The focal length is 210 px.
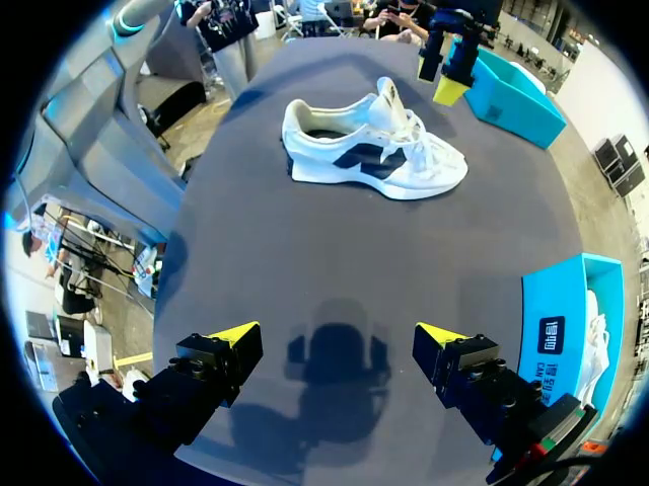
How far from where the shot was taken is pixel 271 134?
1.214ft

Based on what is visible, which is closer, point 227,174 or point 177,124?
point 227,174

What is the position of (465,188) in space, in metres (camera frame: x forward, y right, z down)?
(0.321, 0.227, -0.108)

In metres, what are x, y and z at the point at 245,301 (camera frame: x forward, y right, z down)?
(0.275, -0.130, 0.074)

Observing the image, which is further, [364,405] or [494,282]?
[494,282]

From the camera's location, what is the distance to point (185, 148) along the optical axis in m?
1.427

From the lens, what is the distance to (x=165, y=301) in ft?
0.894

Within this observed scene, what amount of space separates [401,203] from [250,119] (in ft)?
1.238

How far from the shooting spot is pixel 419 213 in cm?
30.8

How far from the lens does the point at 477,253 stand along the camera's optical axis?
28.6 centimetres

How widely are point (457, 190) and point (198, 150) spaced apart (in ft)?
6.252

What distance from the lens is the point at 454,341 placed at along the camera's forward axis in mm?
81

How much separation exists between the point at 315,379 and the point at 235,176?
35.5cm

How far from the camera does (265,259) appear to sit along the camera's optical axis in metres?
0.292

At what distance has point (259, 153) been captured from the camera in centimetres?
35.5

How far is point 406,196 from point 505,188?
24.2cm

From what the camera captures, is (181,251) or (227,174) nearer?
(181,251)

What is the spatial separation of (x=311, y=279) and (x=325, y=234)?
67 millimetres

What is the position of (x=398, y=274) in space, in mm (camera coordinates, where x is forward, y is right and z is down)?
(281, 81, 35)

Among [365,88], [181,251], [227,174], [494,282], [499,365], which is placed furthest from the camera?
[365,88]

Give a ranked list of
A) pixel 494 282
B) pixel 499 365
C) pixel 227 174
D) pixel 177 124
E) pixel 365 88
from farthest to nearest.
pixel 177 124, pixel 365 88, pixel 227 174, pixel 494 282, pixel 499 365

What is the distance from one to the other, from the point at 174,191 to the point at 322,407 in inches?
30.26

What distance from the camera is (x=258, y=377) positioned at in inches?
9.52
